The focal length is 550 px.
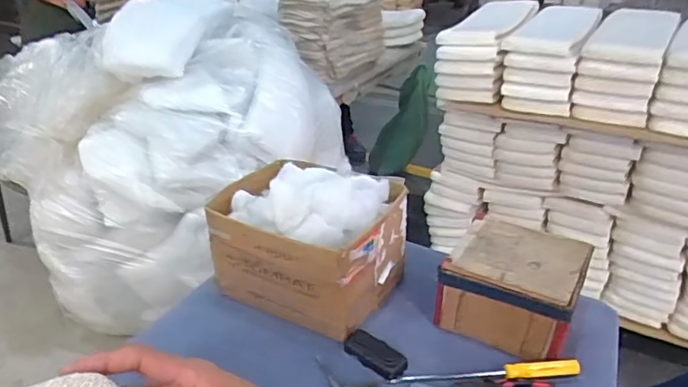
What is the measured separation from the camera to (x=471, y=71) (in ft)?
5.84

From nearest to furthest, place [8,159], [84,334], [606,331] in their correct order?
[606,331], [8,159], [84,334]

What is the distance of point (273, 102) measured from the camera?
5.532ft

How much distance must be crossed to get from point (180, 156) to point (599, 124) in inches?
47.65

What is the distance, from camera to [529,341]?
889mm

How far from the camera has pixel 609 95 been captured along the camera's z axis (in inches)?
62.56

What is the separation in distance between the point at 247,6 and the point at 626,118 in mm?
1778

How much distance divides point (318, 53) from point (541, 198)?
103.9 centimetres

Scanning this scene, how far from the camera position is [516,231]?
3.329 feet

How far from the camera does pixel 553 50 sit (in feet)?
5.43

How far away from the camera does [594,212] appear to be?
1.85m

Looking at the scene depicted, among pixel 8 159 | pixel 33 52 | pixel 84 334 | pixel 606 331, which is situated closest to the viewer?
pixel 606 331

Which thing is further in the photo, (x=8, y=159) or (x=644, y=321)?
(x=644, y=321)

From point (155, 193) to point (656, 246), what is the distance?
1.55 m

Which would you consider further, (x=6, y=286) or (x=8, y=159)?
(x=6, y=286)

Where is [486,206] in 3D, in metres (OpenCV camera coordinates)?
(0.522, 0.054, 2.055)

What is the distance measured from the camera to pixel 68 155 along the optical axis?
1.64 meters

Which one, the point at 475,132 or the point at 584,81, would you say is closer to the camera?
the point at 584,81

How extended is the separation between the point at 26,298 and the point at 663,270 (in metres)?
2.40

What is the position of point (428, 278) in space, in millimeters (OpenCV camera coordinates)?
(167, 171, 1090)

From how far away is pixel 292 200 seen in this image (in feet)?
3.08

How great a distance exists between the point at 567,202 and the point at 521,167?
19.4 centimetres

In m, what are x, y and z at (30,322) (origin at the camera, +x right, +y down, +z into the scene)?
(-1.266, 0.521, 2.101)
